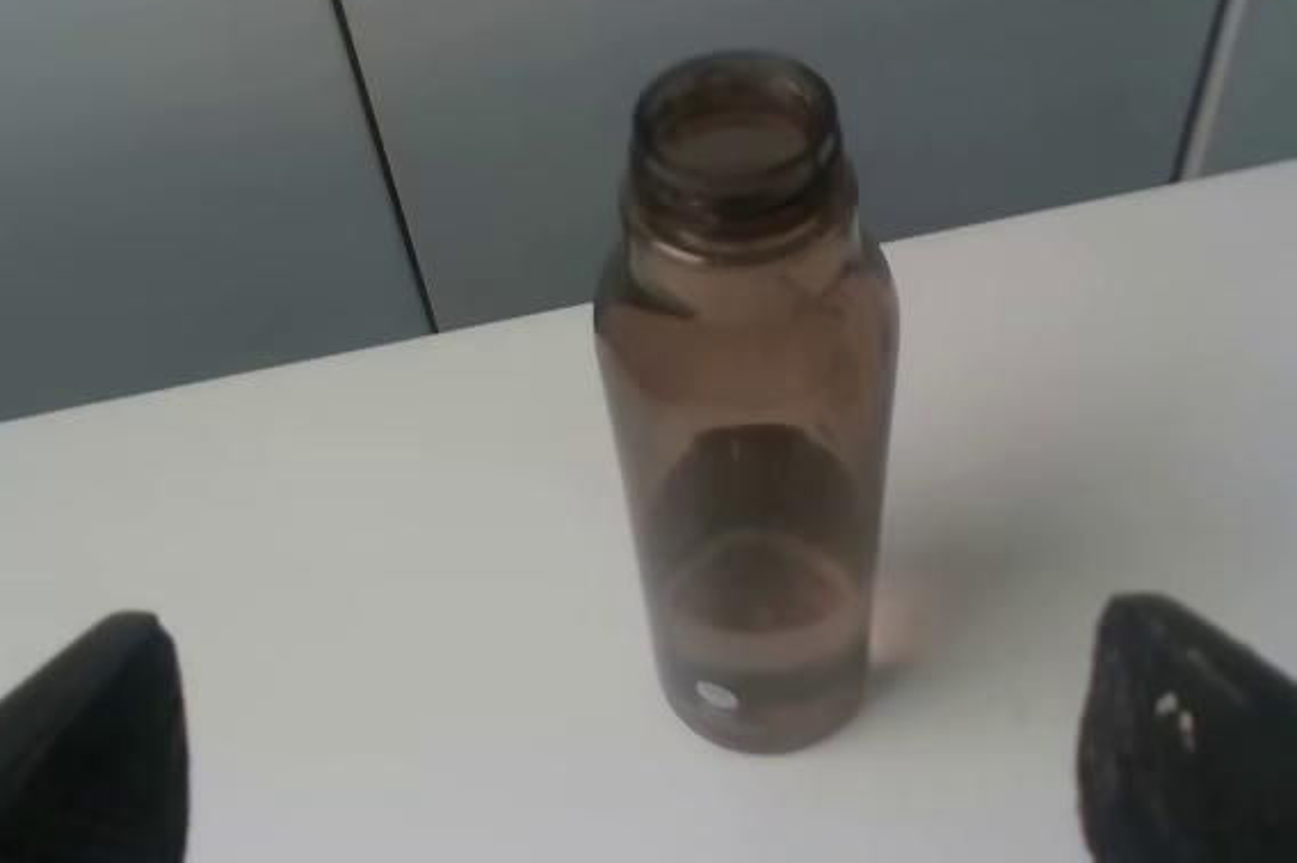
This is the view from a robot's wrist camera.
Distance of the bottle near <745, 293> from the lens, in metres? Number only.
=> 0.264
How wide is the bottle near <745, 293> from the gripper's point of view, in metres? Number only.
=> 0.061
